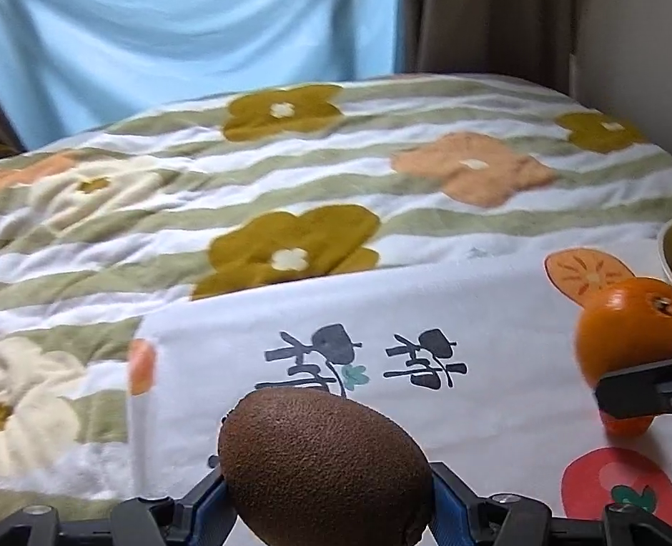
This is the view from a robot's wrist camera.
[request] So how far away from us is the white printed cloth near (484, 318) in this picture in centimetres?
[reply] 36.4 cm.
[request] In this photo, does the spot at (307, 26) lie less than 200 cm from the point the shot was taken from? True or false?
[reply] True.
[request] What's the camera's distance to the flowered quilt near (198, 204) in centimetres?
[reply] 90.7 cm.
[request] Are the camera and the kiwi near (328, 484) separated by more than 20 cm? True or false?
[reply] False.
[request] Give me the range from the camera to the spot at (588, 267). (in centimetres)
[reply] 40.8 cm.
